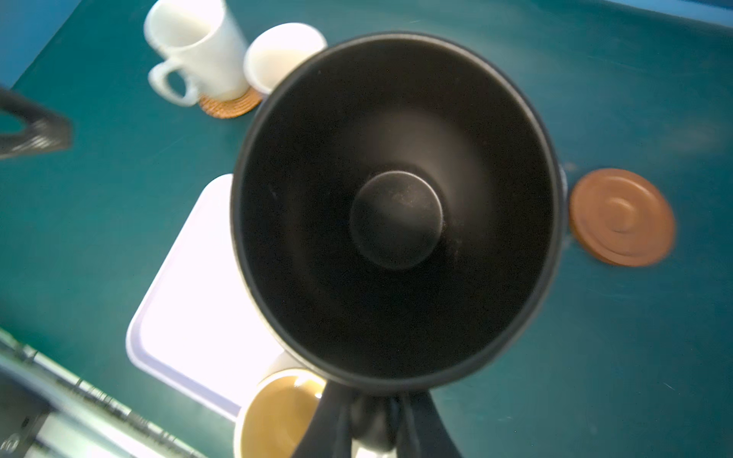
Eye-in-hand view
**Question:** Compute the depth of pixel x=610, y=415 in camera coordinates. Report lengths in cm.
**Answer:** 26.0 centimetres

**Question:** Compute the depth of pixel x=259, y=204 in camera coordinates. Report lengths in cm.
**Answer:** 8.0 centimetres

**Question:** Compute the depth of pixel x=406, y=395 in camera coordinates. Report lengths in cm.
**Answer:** 6.6 centimetres

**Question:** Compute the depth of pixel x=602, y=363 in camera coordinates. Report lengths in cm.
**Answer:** 27.2 centimetres

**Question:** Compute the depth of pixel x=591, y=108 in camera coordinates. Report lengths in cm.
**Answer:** 35.2 centimetres

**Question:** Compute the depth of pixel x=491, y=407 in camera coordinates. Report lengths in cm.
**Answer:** 26.6 centimetres

